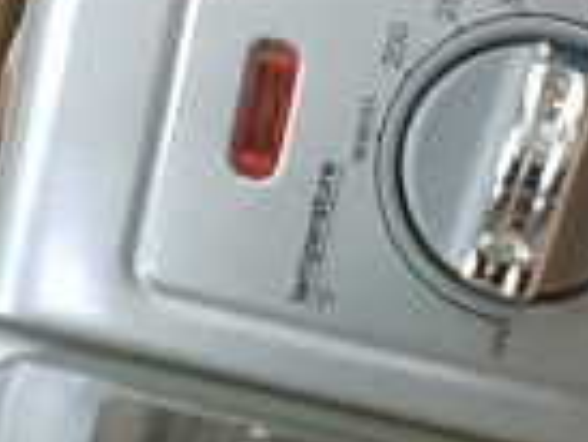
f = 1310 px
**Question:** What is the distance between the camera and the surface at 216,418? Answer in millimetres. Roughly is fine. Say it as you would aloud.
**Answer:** one hundred ninety-seven millimetres

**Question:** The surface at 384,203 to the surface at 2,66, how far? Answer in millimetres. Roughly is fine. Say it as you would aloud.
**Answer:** ninety-three millimetres

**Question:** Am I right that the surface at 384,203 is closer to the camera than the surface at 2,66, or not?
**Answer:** yes

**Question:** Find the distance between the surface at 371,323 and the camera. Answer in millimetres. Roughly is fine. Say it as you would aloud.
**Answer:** one hundred eighty-nine millimetres

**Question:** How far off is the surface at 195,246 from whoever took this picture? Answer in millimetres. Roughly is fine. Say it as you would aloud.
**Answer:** one hundred ninety-three millimetres

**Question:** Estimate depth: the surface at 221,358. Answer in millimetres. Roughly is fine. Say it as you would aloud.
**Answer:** one hundred ninety-four millimetres

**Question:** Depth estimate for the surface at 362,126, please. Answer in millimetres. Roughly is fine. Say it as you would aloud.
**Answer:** one hundred eighty-eight millimetres

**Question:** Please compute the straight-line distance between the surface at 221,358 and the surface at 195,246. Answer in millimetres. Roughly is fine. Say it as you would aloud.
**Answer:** seventeen millimetres

